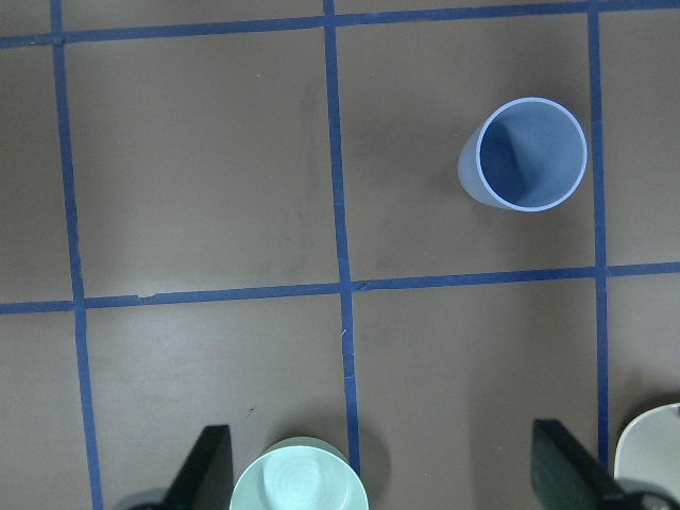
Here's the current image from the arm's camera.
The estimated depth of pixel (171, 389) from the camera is 45.8 cm.
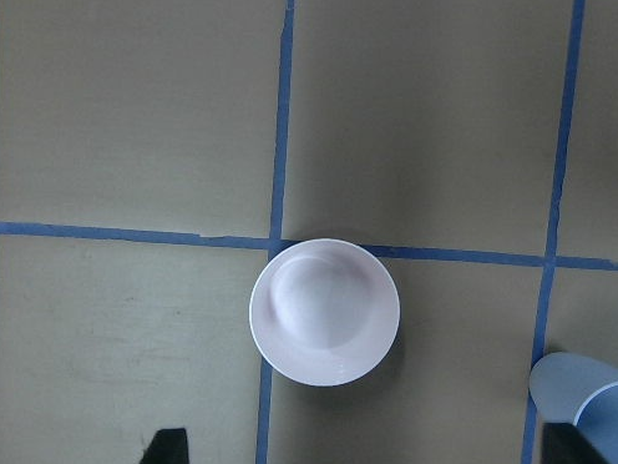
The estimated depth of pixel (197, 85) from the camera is 47.9 cm.
